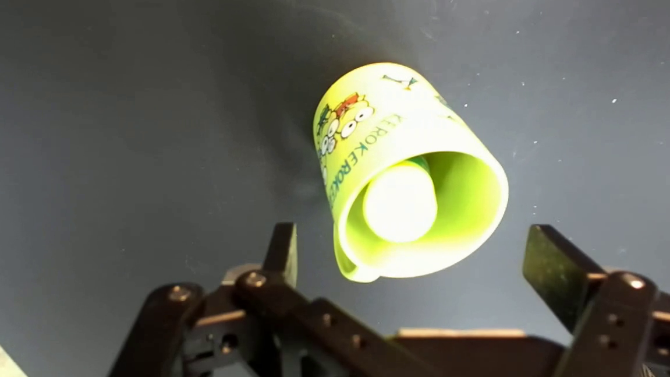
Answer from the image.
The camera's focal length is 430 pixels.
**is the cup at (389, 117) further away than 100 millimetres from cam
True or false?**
true

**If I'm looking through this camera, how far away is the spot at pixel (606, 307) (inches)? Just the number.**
3.8

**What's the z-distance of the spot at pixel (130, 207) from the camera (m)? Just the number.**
0.293

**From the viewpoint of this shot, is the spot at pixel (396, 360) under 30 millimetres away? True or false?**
false

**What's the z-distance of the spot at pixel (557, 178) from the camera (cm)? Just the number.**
34.7

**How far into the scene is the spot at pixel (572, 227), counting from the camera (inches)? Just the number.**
15.3

